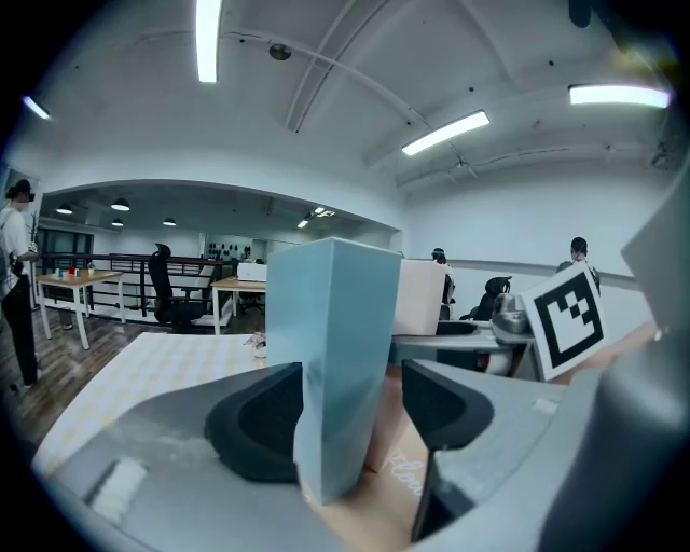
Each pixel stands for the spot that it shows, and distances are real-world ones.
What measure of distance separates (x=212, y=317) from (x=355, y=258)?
302.5 centimetres

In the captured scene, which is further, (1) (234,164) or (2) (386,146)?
(2) (386,146)

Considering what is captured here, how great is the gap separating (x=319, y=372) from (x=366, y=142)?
11.709ft

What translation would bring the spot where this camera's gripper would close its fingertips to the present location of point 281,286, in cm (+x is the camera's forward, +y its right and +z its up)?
(5.1, -8.0, 4.9)

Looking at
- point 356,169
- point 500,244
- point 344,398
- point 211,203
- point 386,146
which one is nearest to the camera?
point 344,398

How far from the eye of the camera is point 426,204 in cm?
313.1

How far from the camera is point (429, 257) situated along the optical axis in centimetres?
311.9

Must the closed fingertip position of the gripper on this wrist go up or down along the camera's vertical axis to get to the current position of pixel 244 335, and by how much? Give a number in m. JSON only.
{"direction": "down", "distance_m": 0.164}

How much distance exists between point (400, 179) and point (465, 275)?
247.5cm

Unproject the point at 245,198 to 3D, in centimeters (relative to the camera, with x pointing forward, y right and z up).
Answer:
(455.2, -354.8, 278.1)

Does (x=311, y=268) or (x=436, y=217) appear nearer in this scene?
(x=311, y=268)

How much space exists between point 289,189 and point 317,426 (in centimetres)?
287.7

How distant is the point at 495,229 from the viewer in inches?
81.44

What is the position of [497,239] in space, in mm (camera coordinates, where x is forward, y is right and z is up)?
(2052, 2346, 674)

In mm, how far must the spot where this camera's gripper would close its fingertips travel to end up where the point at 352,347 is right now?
21

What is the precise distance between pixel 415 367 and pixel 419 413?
25mm

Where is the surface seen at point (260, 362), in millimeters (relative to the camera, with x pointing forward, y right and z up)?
(428, -276, -247)

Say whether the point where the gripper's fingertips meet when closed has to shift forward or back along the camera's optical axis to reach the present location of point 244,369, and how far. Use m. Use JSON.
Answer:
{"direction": "forward", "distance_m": 0.269}

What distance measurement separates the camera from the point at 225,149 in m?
1.677

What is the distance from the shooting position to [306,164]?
2360 millimetres

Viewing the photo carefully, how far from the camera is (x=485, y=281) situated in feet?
7.482

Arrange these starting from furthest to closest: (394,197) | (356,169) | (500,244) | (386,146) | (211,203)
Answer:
(211,203)
(394,197)
(356,169)
(386,146)
(500,244)

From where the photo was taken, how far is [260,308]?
121.98 inches

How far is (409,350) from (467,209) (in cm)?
337.8

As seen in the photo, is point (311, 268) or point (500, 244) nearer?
point (311, 268)

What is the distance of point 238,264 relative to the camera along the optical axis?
198.8 cm

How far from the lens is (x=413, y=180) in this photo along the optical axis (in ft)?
9.750
